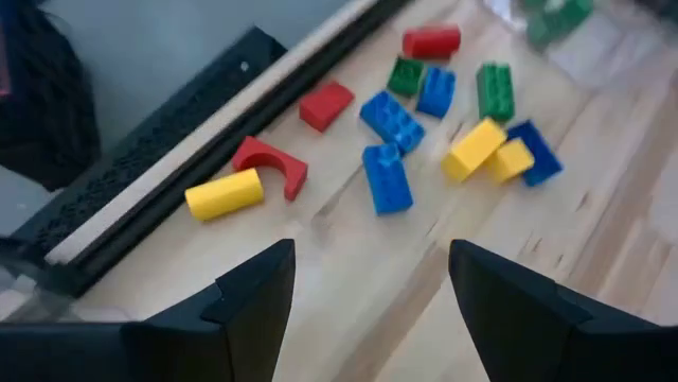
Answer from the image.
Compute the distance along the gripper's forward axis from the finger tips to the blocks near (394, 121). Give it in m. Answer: 0.249 meters along the approach axis.
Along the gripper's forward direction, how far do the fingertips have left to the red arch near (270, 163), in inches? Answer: Estimated 8.4 inches.
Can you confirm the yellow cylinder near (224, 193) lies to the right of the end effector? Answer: no
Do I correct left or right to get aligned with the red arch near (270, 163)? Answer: From what I can see, left.
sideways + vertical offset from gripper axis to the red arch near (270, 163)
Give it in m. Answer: To center the red arch near (270, 163) on the tool axis, the gripper moves 0.077 meters to the left and 0.027 meters down.
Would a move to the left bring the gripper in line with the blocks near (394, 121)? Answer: no
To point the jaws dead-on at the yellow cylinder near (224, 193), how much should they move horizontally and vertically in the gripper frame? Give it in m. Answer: Go 0.110 meters to the left and 0.042 meters down.
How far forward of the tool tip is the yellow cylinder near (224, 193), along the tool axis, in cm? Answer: About 17.3 centimeters.
